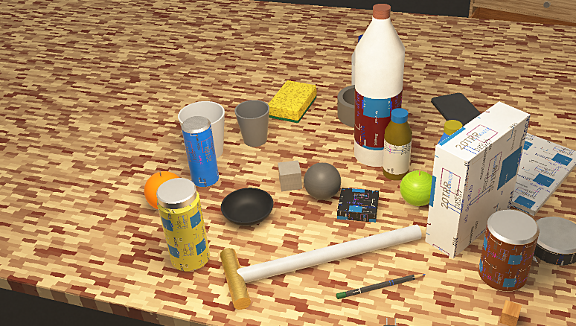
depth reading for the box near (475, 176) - 0.939 m
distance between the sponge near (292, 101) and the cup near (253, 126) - 0.148 m
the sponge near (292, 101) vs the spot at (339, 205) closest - The spot at (339, 205)
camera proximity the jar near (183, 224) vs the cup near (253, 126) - The jar
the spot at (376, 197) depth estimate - 1.121 m
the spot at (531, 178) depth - 1.152 m
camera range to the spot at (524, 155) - 1.208 m
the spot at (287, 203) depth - 1.153 m
